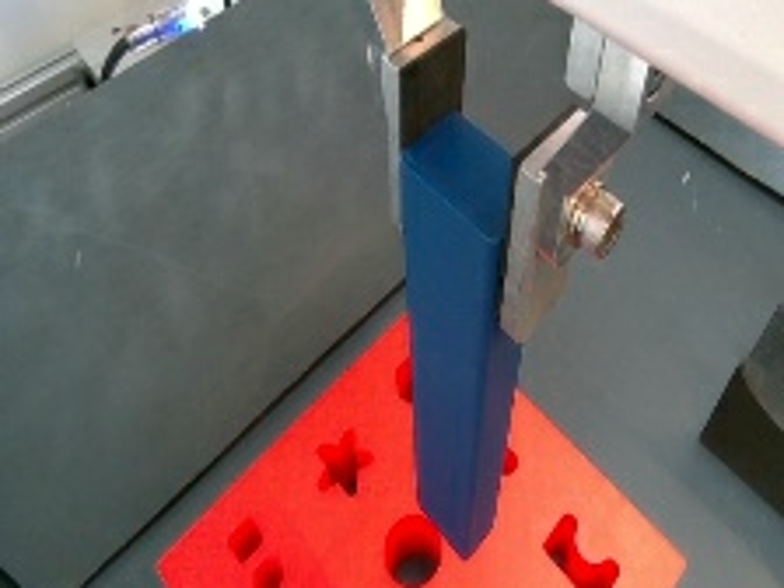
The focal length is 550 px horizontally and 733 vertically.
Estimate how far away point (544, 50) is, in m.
0.555
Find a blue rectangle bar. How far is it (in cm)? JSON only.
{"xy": [456, 180], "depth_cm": 13.5}
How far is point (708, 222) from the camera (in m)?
0.519
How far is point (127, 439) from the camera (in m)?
0.381
